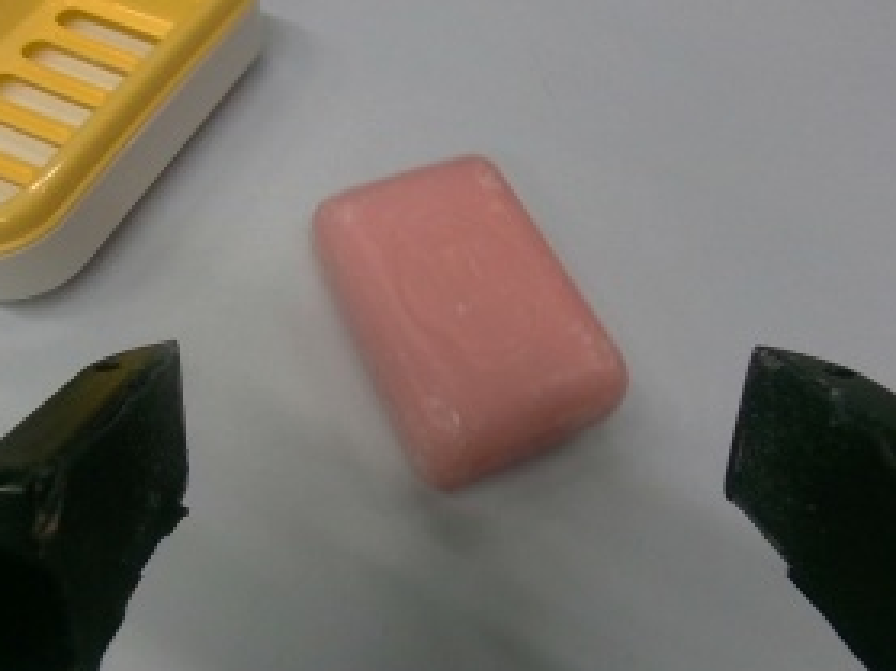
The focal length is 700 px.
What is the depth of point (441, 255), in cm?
17.0
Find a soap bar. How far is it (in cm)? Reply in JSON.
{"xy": [464, 319], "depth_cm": 16.2}
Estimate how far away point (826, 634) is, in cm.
16.2
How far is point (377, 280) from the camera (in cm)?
16.8
